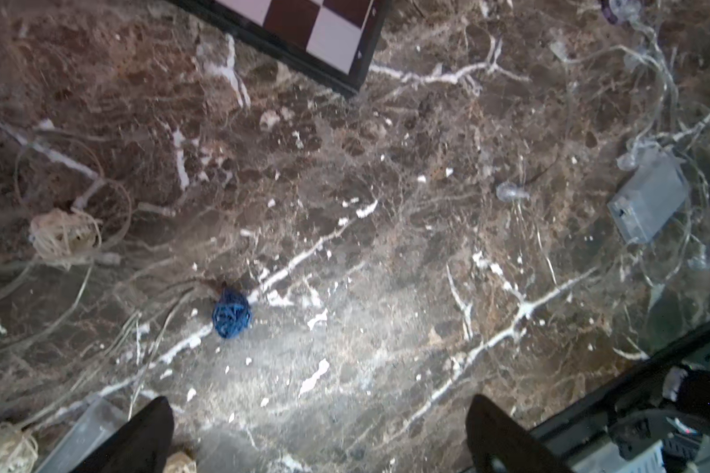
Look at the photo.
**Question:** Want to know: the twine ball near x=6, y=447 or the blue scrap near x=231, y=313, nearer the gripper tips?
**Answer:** the blue scrap

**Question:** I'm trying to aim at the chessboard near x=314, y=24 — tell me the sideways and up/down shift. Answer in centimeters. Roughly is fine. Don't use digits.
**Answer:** zero centimetres to the left; twelve centimetres up

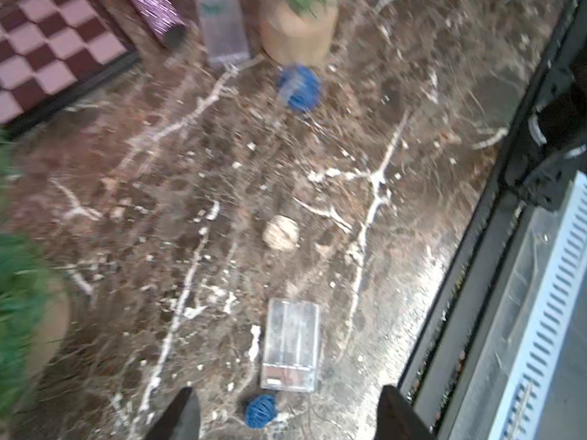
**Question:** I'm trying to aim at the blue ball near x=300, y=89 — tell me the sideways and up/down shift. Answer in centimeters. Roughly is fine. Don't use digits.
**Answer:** two centimetres to the right; one centimetre up

